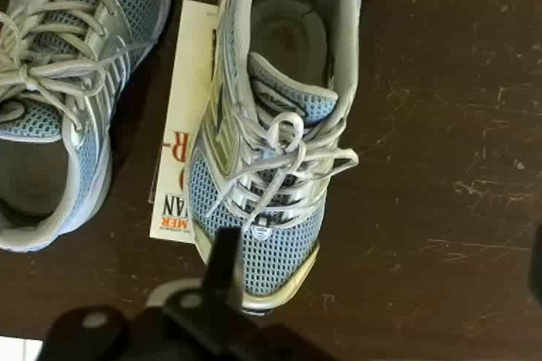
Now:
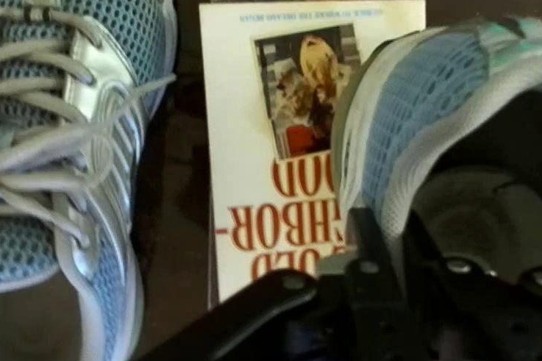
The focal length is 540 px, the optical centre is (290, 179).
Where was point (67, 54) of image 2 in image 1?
[92, 15]
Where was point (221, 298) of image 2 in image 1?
[156, 192]
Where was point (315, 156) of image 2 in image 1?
hidden
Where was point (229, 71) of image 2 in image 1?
[192, 45]
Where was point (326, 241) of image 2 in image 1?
hidden
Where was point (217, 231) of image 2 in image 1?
[163, 144]
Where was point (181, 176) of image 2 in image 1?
[153, 105]
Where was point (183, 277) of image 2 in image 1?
[140, 173]
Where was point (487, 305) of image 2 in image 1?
on the gripper
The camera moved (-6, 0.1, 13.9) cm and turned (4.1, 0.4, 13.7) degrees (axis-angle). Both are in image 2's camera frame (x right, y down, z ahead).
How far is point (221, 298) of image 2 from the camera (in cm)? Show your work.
Match in image 1: (156, 192)
Lens distortion: small
Corrected for the turn = (156, 192) rotated by (-4.1, -0.4, -13.7) degrees = (163, 263)
Disparity in x = 163 - 221 = -58 px
Pixels from centre = 163 - 290 = -127 px
Depth = (focal length * move right - pixels from centre * move ahead) / disparity = (540 * (-6) - (-127) * 13.9) / (-58) = (-3240 - (-1765.3)) / (-58) = -1474.7 / (-58) = 25.4 cm
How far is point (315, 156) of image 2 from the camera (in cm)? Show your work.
Match in image 1: hidden, so can't triangulate
Depth by eye ≈ 25.4 cm
